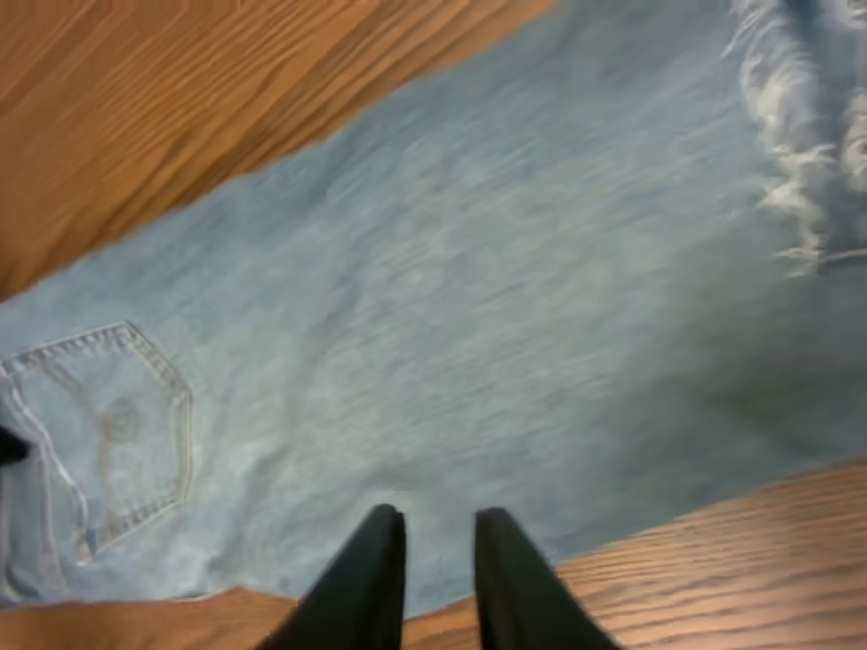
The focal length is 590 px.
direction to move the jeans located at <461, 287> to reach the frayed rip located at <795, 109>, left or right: right
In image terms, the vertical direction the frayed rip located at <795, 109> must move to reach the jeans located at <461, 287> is down.
